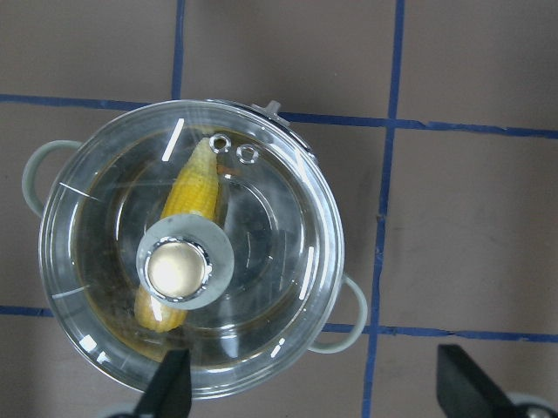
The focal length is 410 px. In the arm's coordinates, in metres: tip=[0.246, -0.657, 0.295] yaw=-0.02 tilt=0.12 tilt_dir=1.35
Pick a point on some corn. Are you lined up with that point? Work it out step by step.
Corn: at (194, 189)
Spot straight below the gripper: (288, 268)
Gap right in the picture: about -0.084 m
Gap up in the picture: about 0.078 m
Picture right, in the arm's axes = (cos(yaw), sin(yaw)) = (cos(-0.02), sin(-0.02)) = (1.000, -0.020)
Picture up, in the arm's axes = (-sin(yaw), cos(yaw)) = (0.020, 1.000)
Move = gap right * picture right + gap up * picture up = -0.084 * (1.000, -0.020) + 0.078 * (0.020, 1.000) = (-0.082, 0.080) m
Target = tip + move = (0.246, -0.657) + (-0.082, 0.080) = (0.164, -0.577) m
Length of the move = sqrt((-0.082)^2 + 0.080^2) = 0.115 m
Lined up (within 0.02 m)? 0.115 >= 0.02, so no
